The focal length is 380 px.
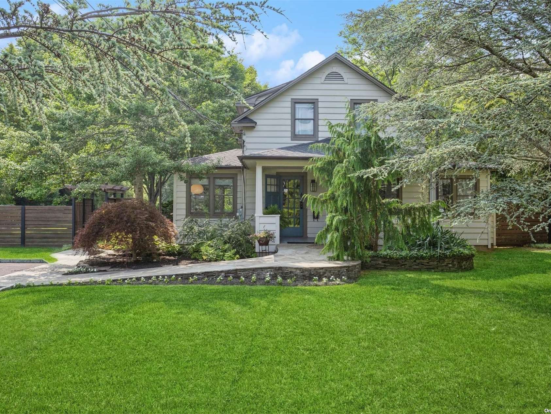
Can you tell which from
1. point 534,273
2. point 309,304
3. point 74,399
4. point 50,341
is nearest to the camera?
point 74,399

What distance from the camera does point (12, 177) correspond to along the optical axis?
595 inches

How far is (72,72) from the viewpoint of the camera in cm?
361

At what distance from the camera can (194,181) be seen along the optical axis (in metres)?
13.5

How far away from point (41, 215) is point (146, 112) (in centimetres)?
591

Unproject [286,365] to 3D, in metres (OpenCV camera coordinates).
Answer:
(0.11, 1.65, 3.96)

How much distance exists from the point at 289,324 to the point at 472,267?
5.98 metres

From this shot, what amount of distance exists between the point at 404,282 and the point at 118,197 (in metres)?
12.8

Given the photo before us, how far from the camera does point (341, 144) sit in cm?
841

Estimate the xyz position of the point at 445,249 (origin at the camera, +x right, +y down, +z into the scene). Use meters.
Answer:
(4.00, 0.99, 9.04)

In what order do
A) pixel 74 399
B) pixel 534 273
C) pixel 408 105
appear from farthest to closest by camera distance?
pixel 534 273 → pixel 408 105 → pixel 74 399

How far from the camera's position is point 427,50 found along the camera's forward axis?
862cm

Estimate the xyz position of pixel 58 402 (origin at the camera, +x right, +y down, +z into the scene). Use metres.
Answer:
(-1.90, 1.71, 3.29)

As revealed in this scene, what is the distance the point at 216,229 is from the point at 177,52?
7.18 meters

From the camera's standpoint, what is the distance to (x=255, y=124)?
1290 cm

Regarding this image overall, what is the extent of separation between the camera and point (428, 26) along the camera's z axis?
25.0 feet

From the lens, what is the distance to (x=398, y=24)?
27.3ft

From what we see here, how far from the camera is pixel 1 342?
436 centimetres

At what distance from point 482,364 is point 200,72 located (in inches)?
161

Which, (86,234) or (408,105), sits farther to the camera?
(86,234)

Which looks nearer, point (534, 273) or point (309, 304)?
point (309, 304)

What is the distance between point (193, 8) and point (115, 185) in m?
12.4

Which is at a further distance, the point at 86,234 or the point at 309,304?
the point at 86,234
